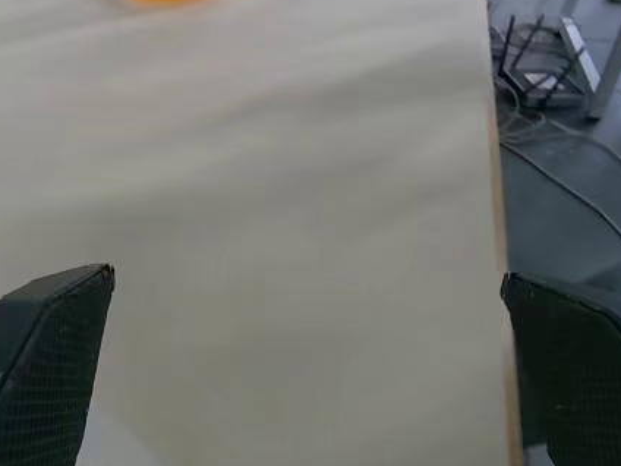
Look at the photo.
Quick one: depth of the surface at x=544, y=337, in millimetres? The camera is 92 mm from the surface at x=544, y=337.
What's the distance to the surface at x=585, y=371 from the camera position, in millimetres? The depth is 80 mm.
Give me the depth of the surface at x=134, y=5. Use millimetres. 450 mm.
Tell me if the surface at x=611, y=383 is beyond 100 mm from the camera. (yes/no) No
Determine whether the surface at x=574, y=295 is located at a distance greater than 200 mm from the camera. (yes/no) No
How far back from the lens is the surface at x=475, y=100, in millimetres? Estimated at 353 mm.
